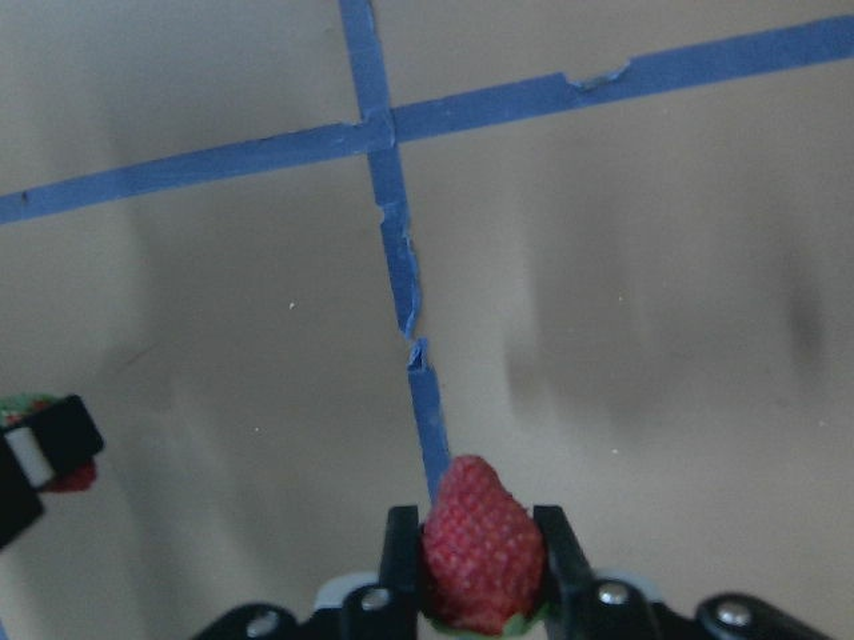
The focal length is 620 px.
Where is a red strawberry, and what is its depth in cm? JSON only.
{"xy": [482, 540], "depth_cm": 13.3}
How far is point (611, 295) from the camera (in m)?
0.17
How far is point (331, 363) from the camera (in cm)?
20.4
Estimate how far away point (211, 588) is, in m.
0.24
